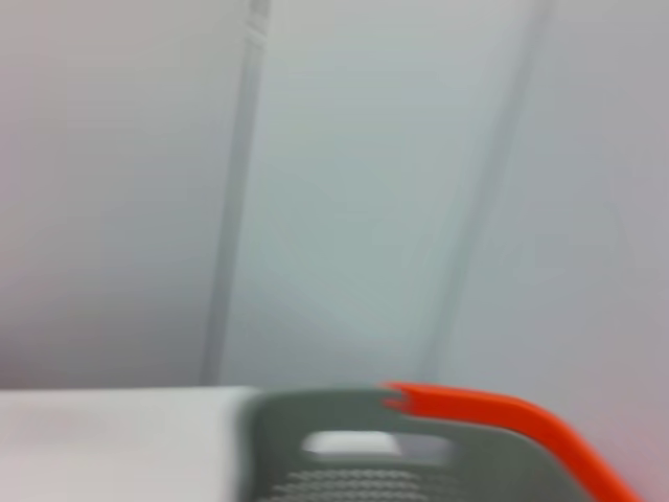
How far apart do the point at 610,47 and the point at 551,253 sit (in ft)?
0.64

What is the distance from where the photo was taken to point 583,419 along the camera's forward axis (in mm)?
567

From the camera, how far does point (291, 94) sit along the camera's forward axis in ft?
2.18

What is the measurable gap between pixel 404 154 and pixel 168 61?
264 millimetres

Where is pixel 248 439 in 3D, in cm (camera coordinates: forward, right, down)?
(38.2, -5.6, 11.1)

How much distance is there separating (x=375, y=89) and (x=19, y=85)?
35.2 centimetres

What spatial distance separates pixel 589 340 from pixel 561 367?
0.05m

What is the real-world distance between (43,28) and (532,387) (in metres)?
0.58

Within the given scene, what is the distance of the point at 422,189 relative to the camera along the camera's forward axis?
73.1cm

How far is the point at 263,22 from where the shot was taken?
0.63 m

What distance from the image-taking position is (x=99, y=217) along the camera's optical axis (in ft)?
2.30

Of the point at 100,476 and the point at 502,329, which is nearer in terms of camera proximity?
the point at 100,476

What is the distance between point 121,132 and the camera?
0.66 meters

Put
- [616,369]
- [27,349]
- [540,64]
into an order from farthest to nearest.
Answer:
[27,349]
[540,64]
[616,369]

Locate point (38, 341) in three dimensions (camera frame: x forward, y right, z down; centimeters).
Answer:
(75.3, -35.6, 10.1)

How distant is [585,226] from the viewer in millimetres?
586

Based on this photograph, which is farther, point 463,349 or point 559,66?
point 463,349

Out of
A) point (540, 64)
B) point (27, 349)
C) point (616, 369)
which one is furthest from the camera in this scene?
point (27, 349)

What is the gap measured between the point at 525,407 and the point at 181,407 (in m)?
0.37

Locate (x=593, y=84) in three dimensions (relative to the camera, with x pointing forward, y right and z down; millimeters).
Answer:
(571, 225, -153)

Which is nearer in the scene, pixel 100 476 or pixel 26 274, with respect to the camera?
pixel 100 476

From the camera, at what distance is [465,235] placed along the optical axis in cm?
75.0

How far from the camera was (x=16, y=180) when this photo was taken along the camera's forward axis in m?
0.66
